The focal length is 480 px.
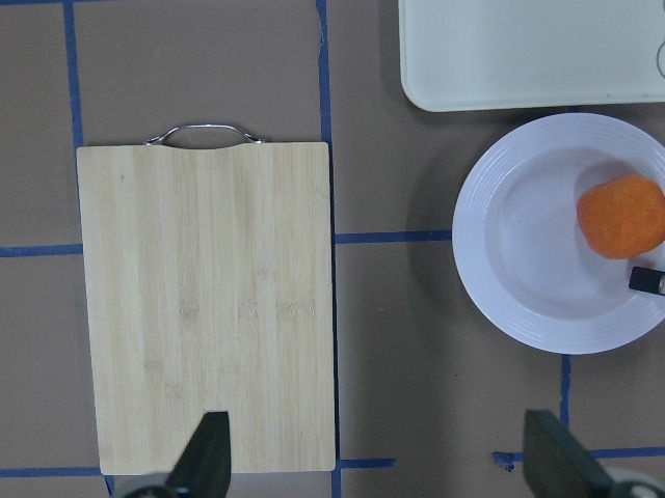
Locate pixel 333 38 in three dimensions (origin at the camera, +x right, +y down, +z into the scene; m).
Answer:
(-0.002, -0.201, 0.457)

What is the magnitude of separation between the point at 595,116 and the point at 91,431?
582 millimetres

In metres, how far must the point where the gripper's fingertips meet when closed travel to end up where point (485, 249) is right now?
0.32

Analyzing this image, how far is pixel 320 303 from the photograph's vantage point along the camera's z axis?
474mm

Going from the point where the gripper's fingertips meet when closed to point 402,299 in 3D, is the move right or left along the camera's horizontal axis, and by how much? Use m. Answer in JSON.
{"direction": "right", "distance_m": 0.056}

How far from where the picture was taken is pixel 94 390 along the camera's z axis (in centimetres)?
49.0

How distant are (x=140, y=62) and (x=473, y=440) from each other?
504 millimetres

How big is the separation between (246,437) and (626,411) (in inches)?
15.58

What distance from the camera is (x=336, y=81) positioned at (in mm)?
462

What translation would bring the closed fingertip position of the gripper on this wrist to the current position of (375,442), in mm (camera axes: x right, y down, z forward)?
(30, 143, 344)

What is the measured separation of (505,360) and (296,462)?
0.783ft

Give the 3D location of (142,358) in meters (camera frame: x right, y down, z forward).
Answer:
(-0.191, 0.107, 0.478)

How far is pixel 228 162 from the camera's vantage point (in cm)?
45.6

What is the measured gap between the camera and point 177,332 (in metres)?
0.47

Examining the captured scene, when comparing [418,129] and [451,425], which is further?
[451,425]

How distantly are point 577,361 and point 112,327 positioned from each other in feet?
1.54

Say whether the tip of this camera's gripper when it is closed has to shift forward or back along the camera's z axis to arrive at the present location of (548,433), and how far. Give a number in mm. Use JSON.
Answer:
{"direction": "back", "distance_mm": 30}

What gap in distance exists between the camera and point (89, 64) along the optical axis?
457mm

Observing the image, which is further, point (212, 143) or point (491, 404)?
point (491, 404)

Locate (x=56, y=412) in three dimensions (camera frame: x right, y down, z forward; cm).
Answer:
(-28.8, 16.7, 49.6)

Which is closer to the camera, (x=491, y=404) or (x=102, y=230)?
(x=102, y=230)

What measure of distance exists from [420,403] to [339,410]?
0.08 meters

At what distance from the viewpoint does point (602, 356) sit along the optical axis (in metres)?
0.50

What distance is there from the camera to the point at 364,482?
50.9 cm

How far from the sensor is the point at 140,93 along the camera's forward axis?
46.1 cm
